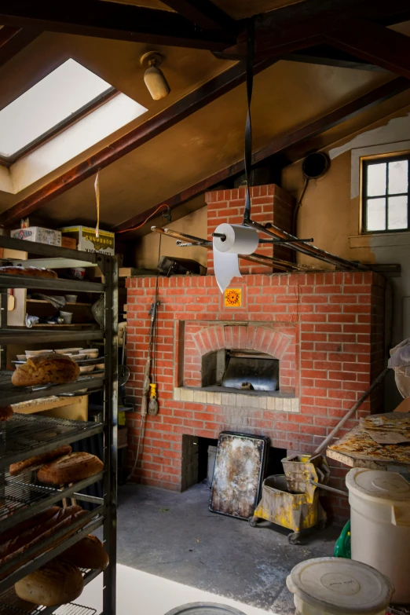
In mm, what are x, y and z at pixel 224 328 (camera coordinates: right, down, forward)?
(170, 188, 3947)

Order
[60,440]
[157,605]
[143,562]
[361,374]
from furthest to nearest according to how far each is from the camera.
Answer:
[361,374]
[143,562]
[157,605]
[60,440]

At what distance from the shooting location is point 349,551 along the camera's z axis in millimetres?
2369

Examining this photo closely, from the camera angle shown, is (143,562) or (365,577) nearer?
(365,577)

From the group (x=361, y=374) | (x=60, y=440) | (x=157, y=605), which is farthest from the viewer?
(x=361, y=374)

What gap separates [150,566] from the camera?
2.75 metres

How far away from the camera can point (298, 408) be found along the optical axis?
356cm

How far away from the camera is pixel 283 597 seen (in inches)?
97.0

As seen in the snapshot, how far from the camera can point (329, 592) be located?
1569 millimetres

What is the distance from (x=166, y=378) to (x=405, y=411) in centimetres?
201

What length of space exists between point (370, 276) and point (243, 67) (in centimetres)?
168

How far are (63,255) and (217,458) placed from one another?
8.50 ft

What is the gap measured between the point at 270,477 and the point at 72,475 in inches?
81.5

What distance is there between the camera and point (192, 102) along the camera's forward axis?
3031mm

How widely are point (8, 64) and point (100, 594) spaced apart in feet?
8.93

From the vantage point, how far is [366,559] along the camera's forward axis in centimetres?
208

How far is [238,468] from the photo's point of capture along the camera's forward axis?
358 cm

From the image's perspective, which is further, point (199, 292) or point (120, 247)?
point (120, 247)

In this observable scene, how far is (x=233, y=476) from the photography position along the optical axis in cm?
357

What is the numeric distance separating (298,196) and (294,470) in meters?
2.47

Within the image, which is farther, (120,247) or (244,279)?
(120,247)

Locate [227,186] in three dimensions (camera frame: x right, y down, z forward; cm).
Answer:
(22, -117, 430)

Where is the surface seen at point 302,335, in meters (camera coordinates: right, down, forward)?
(0.78, 0.22, 3.54)
